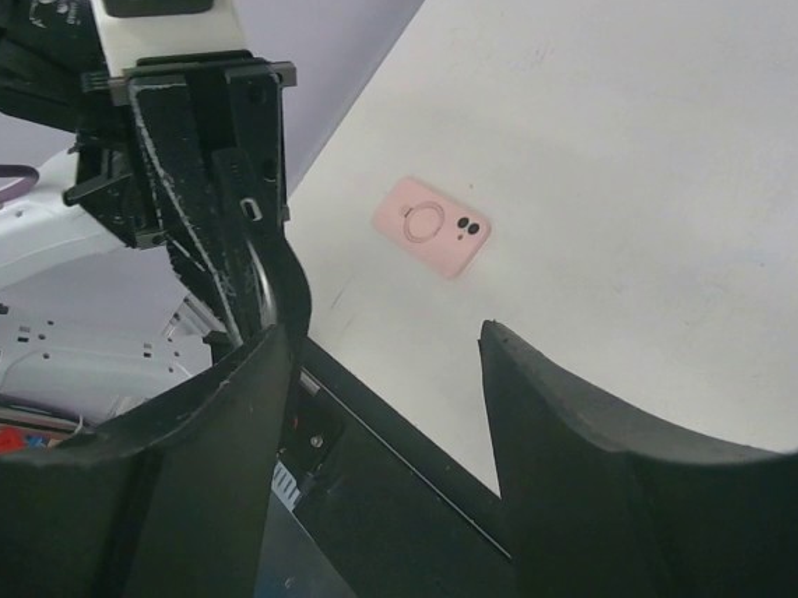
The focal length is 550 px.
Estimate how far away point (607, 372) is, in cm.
50.0
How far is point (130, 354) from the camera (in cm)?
51.3
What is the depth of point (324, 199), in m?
0.81
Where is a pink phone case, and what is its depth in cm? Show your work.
Pixel: (429, 224)
Edges: (412, 252), (449, 199)
Apparent size = √((449 − 412)² + (252 − 199)²) = 65 px
True size ≈ 8.1 cm
Distance from the camera = focal length × true size / apparent size = 550 × 8.1 / 65 = 68.5 cm
